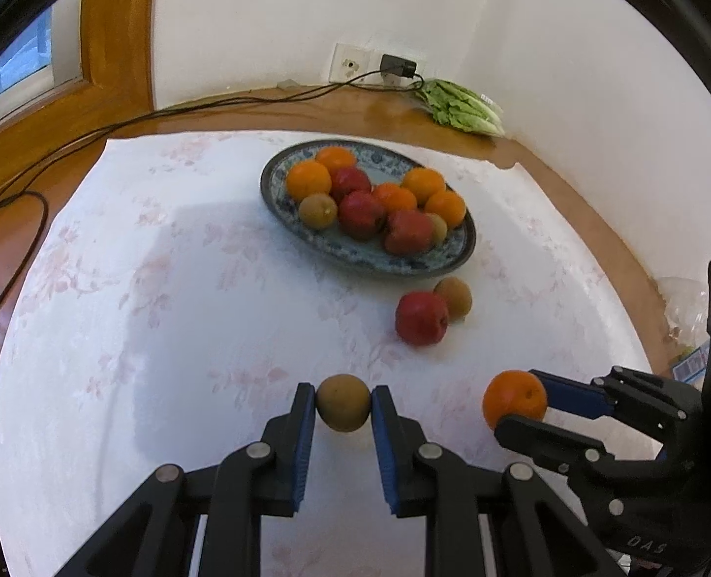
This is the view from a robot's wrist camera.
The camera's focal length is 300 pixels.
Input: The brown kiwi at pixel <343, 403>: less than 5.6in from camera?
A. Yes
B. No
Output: A
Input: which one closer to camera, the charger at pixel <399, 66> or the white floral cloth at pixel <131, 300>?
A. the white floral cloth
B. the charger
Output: A
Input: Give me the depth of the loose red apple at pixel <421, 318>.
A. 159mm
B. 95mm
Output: A
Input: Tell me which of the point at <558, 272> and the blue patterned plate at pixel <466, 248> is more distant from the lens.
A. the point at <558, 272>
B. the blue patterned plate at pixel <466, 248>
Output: A
